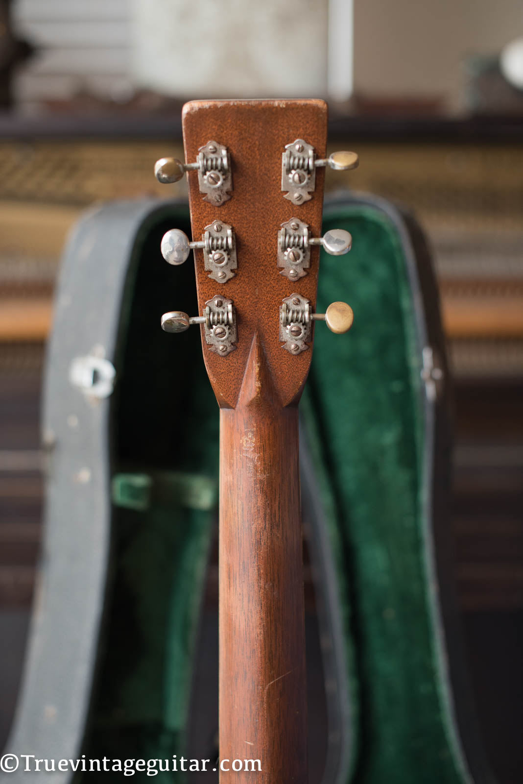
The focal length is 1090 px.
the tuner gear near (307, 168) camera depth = 57.3 cm
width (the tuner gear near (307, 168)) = 3.2 cm
